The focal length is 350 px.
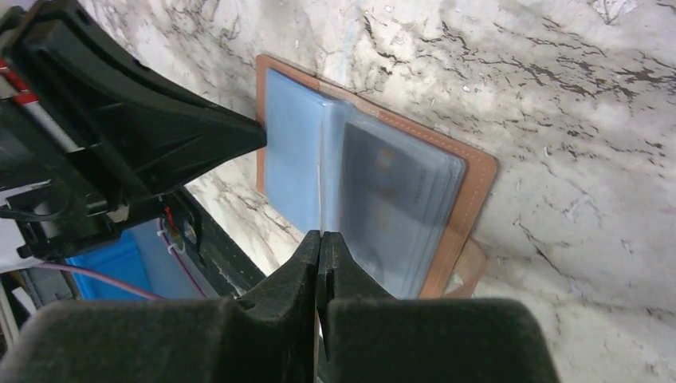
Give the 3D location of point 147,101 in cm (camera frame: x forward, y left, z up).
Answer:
(17.8, 10.0, 4.8)

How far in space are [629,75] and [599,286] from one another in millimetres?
74

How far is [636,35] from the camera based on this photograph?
0.318ft

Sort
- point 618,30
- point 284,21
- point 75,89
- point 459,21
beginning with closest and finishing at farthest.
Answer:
point 618,30 → point 459,21 → point 75,89 → point 284,21

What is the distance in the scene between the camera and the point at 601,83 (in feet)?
0.348

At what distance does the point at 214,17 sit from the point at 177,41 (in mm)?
73

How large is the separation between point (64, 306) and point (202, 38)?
0.895 feet

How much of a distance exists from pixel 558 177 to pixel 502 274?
0.168ft

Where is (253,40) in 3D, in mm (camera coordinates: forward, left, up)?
(219, 55, 98)

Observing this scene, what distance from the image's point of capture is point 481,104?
134 millimetres

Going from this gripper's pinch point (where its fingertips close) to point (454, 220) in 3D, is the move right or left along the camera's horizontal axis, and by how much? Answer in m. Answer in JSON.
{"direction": "right", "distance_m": 0.058}

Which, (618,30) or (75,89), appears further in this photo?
(75,89)

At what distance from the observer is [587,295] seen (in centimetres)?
13.0

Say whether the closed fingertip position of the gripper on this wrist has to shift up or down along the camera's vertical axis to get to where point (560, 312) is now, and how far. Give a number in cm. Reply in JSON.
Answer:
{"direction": "down", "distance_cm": 3.0}

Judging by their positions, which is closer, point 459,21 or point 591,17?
point 591,17

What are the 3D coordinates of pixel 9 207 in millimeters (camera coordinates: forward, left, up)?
(327, 317, -13)

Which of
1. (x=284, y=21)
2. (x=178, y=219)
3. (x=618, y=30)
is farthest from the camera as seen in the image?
(x=178, y=219)

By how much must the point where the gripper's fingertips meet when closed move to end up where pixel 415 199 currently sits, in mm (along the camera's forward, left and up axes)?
(11, -42, 16)

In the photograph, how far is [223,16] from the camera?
0.767 feet

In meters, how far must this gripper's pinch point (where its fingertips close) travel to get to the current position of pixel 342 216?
0.053

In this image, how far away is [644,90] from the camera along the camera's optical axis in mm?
100

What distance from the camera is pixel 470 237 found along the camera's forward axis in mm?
158

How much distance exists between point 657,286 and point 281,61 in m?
0.203

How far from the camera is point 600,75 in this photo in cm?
10.5

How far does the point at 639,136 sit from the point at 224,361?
129mm

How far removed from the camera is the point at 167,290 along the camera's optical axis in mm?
677
